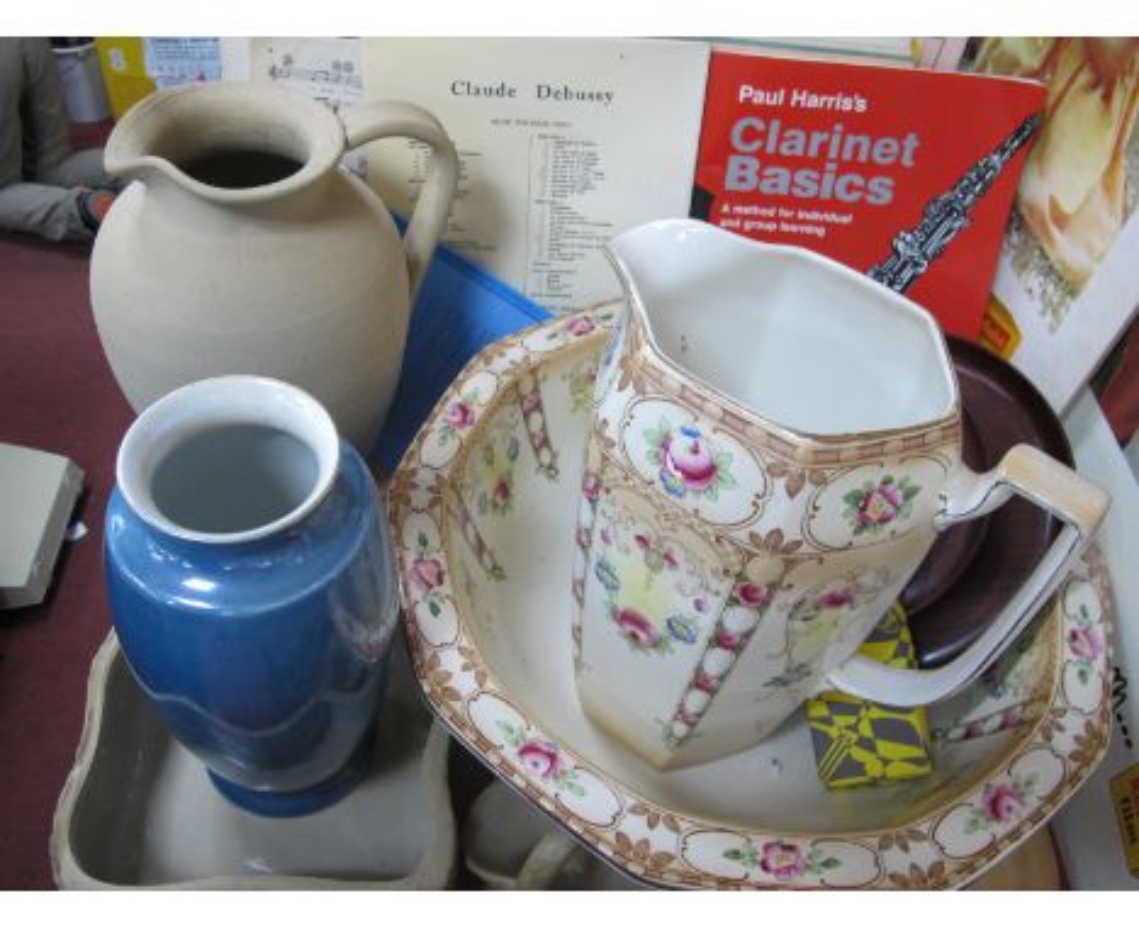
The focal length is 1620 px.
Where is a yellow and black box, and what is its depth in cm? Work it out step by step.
Location: (872, 724)
Edge pixels: (853, 787), (899, 604)
Span in the image = √((899 - 853)² + (787 - 604)²) = 189 px
True span ≈ 10.6 cm
Distance from the camera = focal length × true span / span in the image = 1620 × 10.6 / 189 = 90.9 cm
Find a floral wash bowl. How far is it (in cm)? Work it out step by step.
Location: (748, 797)
Edge pixels: (393, 514), (1025, 836)
Span in the image = √((1025 - 393)² + (836 - 514)²) = 709 px
True span ≈ 39.7 cm
Distance from the camera = focal length × true span / span in the image = 1620 × 39.7 / 709 = 90.7 cm
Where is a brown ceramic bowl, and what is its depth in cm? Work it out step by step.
Location: (999, 536)
Edge pixels: (947, 660), (1016, 371)
Span in the image = √((1016 - 947)² + (660 - 371)²) = 297 px
True span ≈ 17.9 cm
Distance from the camera = focal length × true span / span in the image = 1620 × 17.9 / 297 = 97.6 cm
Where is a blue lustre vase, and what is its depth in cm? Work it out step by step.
Location: (251, 590)
Edge pixels: (212, 381), (295, 814)
Span in the image = √((295 - 212)² + (814 - 381)²) = 441 px
True span ≈ 23.0 cm
Distance from the camera = focal length × true span / span in the image = 1620 × 23.0 / 441 = 84.5 cm
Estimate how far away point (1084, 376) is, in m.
1.004
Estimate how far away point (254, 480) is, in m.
0.906
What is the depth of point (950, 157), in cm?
104.9
